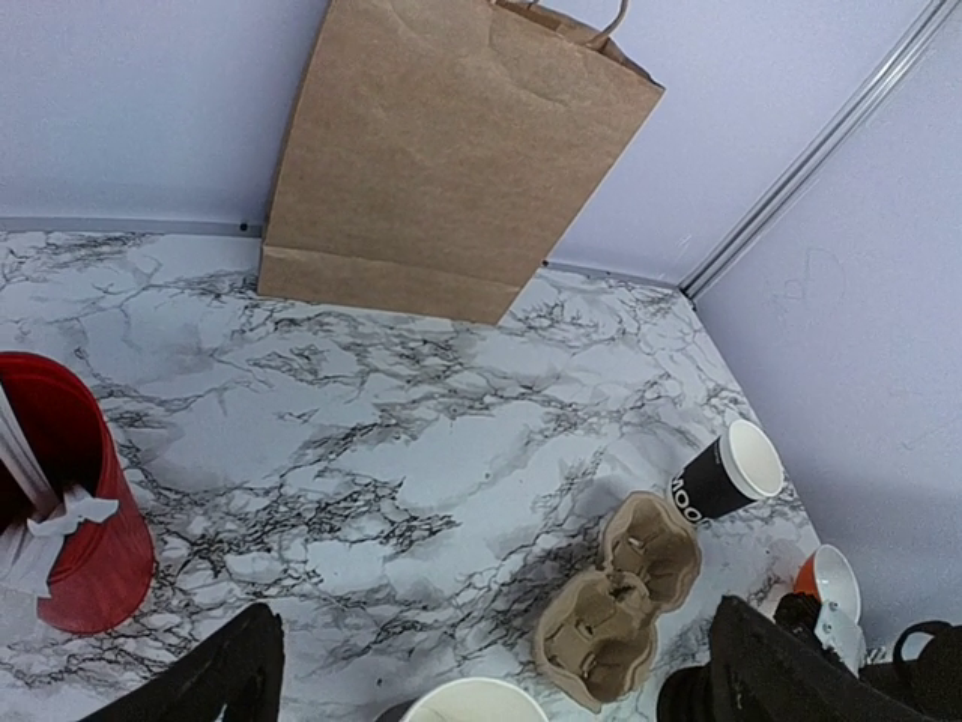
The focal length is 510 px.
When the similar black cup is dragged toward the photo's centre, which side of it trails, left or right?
right
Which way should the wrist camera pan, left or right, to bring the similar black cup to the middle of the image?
right
